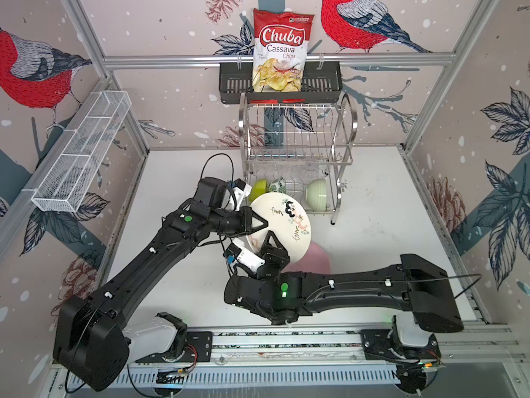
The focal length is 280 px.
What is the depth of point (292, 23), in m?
0.832
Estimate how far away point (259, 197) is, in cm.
75.5
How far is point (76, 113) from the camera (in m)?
0.838
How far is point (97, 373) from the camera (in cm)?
39.0
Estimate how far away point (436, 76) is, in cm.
101.4
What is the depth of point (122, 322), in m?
0.422
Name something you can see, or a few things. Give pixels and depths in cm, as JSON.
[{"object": "red Chuba chips bag", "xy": [282, 40], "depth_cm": 84.4}, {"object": "white wire mesh shelf", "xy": [69, 170], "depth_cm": 74.8}, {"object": "pale green bowl", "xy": [316, 193], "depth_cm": 90.5}, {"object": "steel two-tier dish rack", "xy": [303, 151], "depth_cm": 105.5}, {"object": "aluminium base rail", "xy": [457, 343], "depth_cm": 75.9}]
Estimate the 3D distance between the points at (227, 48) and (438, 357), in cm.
110.1
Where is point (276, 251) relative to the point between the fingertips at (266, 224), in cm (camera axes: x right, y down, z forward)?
2.3, 4.5, -9.5
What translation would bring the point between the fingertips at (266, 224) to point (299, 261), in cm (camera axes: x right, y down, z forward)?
8.6, 9.3, -2.4
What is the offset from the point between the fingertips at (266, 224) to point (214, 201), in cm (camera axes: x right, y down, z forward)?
-12.0, -7.7, -13.0
